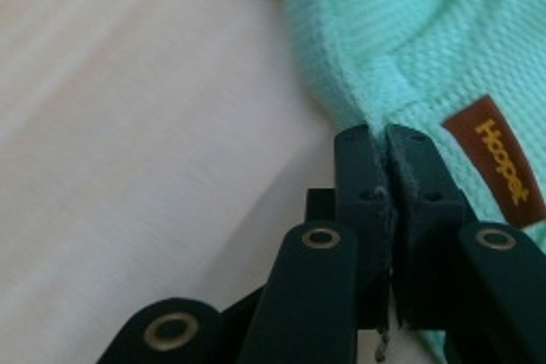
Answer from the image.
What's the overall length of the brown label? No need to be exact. 3 cm
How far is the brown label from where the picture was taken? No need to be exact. 10 cm
